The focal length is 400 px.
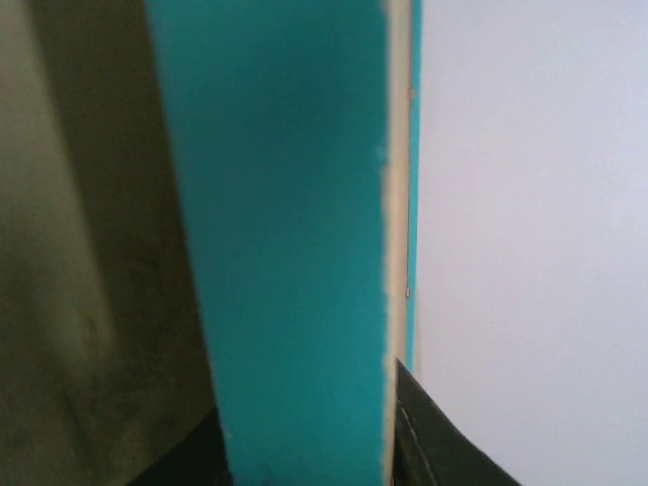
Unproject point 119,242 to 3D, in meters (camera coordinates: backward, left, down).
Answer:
(-0.099, 0.051, 0.000)

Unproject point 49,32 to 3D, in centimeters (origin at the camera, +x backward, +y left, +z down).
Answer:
(-8.2, 5.8, -4.4)

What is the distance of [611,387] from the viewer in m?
0.547

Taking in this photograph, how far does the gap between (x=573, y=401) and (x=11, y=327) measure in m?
0.688

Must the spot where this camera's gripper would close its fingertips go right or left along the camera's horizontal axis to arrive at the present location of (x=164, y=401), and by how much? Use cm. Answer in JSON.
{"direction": "left", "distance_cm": 4.7}

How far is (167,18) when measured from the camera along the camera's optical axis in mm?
40

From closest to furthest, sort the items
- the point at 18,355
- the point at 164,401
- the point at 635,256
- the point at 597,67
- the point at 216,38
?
the point at 216,38, the point at 18,355, the point at 164,401, the point at 597,67, the point at 635,256

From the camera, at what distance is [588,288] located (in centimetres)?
52.1

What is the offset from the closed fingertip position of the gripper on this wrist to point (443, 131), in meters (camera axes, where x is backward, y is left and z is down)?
(-0.435, -0.160, -0.181)

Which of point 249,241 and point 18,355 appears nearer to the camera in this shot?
point 249,241

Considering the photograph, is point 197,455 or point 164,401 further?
point 164,401

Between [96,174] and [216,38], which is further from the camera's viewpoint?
[96,174]

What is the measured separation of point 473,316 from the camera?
0.591m

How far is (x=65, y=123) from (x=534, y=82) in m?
0.527

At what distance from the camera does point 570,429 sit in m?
0.587

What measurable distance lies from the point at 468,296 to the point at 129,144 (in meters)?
0.560

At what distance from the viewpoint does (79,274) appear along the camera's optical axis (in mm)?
89

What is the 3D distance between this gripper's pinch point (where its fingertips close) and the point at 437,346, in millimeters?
575

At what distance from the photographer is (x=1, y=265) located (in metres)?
0.075

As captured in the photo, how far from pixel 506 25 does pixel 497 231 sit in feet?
0.840

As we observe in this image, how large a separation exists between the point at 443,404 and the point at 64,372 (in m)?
0.666

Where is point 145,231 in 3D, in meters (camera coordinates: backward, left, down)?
(-0.106, 0.048, -0.003)

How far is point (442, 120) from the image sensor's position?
52.7 cm

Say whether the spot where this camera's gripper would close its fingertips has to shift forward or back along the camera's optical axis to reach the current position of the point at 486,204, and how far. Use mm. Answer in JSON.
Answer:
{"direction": "forward", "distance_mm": 442}

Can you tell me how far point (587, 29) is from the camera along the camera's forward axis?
444 millimetres

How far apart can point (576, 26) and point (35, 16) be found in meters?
0.542

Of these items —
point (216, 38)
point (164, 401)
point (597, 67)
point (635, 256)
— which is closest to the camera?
point (216, 38)
